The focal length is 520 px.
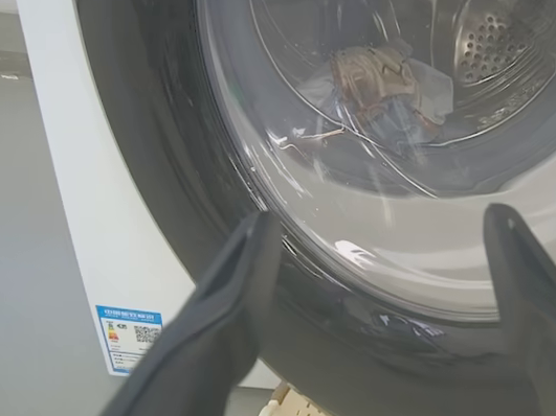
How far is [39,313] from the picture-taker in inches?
29.51

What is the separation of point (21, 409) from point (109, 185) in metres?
0.305

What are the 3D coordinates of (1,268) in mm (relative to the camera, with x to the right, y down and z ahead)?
(-372, 78, 816)

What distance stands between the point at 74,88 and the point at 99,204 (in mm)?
114

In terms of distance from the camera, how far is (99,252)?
0.535 m

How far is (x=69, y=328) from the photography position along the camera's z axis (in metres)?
0.727

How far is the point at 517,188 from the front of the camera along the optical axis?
0.406 metres

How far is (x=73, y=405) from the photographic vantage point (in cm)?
64.4

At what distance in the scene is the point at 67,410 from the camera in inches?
25.17

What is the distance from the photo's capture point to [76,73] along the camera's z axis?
0.421 m

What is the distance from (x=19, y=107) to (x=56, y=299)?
57.8 cm

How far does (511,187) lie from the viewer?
407 mm

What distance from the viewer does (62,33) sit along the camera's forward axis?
1.321 ft

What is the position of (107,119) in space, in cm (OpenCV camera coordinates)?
(-12.9, -6.9, 42.5)

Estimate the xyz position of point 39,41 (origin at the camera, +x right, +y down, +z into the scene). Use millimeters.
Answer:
(-176, -125, 411)
